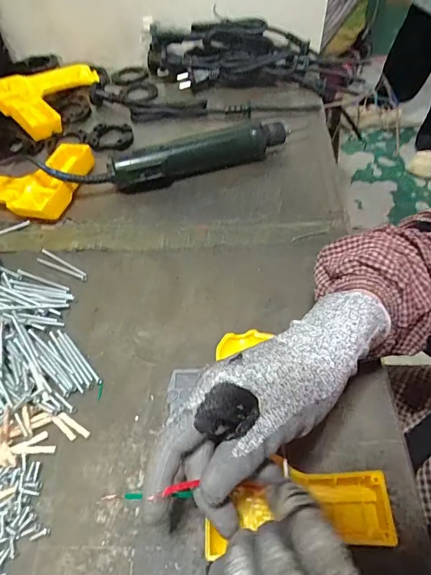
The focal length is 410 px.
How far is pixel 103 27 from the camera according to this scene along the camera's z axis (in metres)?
0.624

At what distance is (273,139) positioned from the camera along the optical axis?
1.657 ft

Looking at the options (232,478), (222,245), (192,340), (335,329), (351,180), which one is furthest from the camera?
(351,180)

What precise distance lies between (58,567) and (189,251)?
0.934ft

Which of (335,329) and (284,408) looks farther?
(335,329)

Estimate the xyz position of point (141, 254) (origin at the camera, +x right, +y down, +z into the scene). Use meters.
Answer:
(-0.078, -0.034, 0.430)

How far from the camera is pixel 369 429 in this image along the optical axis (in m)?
0.314

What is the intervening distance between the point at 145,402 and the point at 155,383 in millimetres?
18

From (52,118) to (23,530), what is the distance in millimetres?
491

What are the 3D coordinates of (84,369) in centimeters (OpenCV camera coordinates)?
(-11.4, 7.2, 35.3)

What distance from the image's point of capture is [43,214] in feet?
1.452

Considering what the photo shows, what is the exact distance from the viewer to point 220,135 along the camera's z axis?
48.1 centimetres

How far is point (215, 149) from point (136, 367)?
277 millimetres

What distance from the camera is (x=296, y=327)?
26.2 cm

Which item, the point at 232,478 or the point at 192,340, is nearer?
the point at 232,478

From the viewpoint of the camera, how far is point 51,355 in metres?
0.358

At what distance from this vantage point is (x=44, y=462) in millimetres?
310

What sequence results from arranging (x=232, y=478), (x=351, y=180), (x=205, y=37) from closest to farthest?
(x=232, y=478), (x=205, y=37), (x=351, y=180)

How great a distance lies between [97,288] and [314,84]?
0.441m

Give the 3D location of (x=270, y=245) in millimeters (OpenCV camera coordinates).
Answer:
(57, -43, 427)

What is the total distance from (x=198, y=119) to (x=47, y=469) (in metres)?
0.461

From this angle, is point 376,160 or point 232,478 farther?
point 376,160

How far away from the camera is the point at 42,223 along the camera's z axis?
46.0 cm
